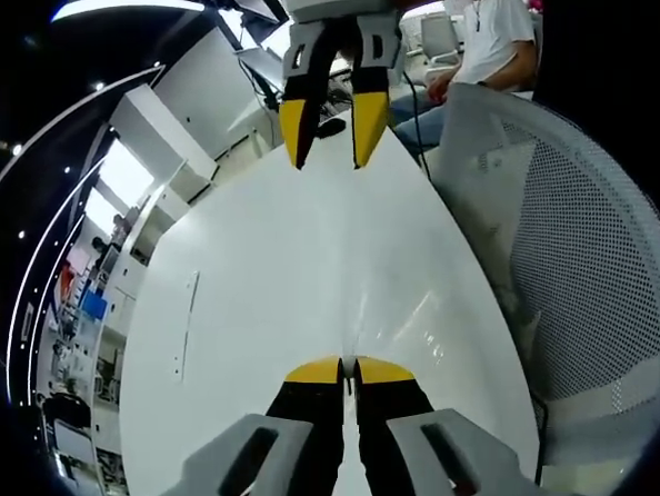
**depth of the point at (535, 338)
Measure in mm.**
~168 millimeters

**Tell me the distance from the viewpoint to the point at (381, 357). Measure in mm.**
~244 millimeters

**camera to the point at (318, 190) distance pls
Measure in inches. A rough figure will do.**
~19 inches

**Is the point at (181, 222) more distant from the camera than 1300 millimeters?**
No

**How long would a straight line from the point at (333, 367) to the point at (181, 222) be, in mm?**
~1118 millimeters

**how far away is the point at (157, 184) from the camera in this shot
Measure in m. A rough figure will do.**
~3.56 meters

